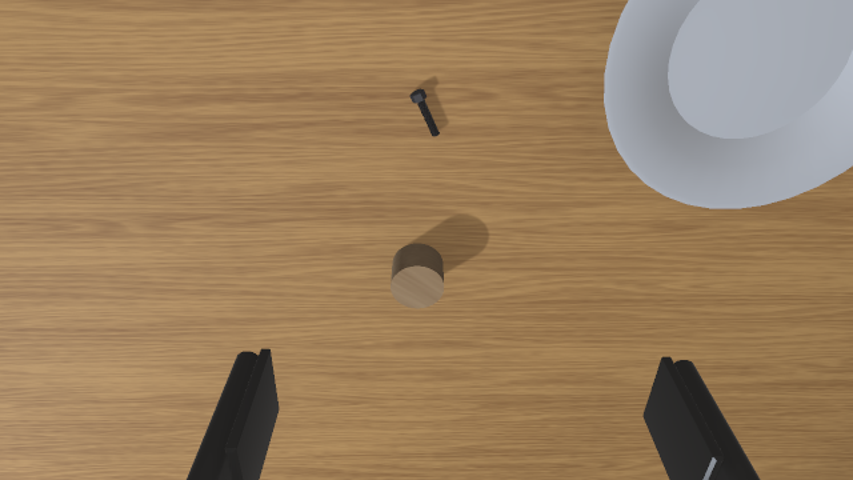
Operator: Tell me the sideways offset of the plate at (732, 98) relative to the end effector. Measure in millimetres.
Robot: Right 133 millimetres.
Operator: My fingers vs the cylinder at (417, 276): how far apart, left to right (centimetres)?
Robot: Left 1.1 centimetres.
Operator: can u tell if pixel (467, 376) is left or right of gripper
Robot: Right.
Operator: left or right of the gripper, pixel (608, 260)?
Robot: Right.
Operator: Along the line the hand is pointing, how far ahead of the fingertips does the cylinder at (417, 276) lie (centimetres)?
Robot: 16.1 centimetres.
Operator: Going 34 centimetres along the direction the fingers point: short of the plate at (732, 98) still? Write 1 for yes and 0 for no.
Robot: 0
